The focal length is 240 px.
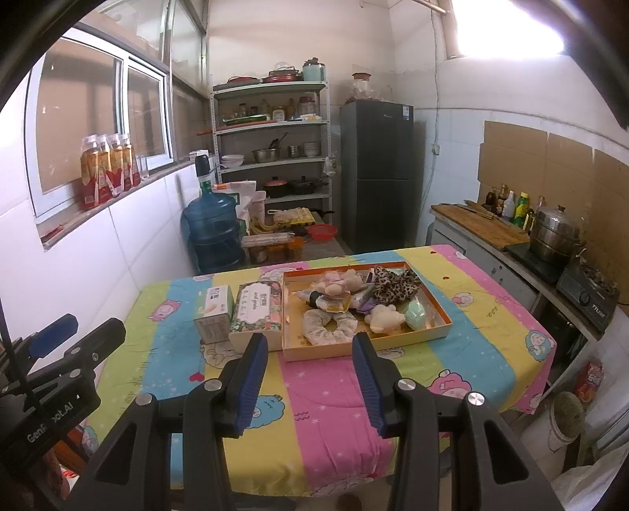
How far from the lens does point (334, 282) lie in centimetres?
42.5

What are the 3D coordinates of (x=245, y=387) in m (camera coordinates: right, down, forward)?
(-0.025, 0.043, 0.083)

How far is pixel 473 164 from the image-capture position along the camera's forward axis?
55.19 inches

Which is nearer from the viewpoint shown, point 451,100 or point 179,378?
point 179,378

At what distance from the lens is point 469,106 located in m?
1.204

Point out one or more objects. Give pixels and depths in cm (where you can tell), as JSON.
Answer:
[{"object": "cream plush toy", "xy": [383, 317], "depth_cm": 39.1}, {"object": "orange shallow box", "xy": [440, 326], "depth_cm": 37.3}, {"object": "green-white carton", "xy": [213, 313], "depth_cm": 38.8}, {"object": "floral tissue box", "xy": [258, 311], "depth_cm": 40.0}, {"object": "striped cartoon cloth", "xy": [326, 393], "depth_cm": 32.4}, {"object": "blue water jug", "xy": [212, 232]}]

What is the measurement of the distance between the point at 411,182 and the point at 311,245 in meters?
1.372

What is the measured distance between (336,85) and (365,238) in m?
1.636

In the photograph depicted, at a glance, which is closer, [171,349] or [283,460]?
[283,460]

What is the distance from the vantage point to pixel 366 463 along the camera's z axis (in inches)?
9.40

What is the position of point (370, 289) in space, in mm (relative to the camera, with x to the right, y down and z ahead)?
(116, 29, 465)

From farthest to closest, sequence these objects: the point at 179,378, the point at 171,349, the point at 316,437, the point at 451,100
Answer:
the point at 451,100
the point at 171,349
the point at 179,378
the point at 316,437

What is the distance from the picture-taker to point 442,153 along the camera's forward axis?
1706mm

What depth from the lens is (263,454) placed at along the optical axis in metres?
0.244

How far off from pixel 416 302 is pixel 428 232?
1.577 metres

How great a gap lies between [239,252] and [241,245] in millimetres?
38

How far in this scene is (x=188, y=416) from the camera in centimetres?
6.2

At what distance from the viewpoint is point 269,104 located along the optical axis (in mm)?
1894
